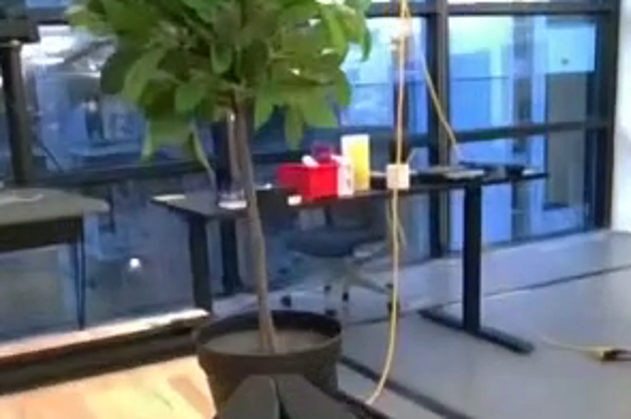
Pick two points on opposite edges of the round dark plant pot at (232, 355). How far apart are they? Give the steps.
Real size ≈ 11.0 cm
Opposite edges: (200, 363), (340, 345)
Size in pixels = sqrt((340 - 200)^2 + (363 - 345)^2) = 141 px
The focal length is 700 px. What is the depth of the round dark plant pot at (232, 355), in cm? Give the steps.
Distance = focal length * real size / size in pixels = 700 * 11.0 / 141 = 54.6 cm
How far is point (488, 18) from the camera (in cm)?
470.6
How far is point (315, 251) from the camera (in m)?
3.876
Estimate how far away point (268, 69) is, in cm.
49.3
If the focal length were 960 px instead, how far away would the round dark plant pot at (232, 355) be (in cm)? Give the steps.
Distance = focal length * real size / size in pixels = 960 * 11.0 / 141 = 74.9 cm
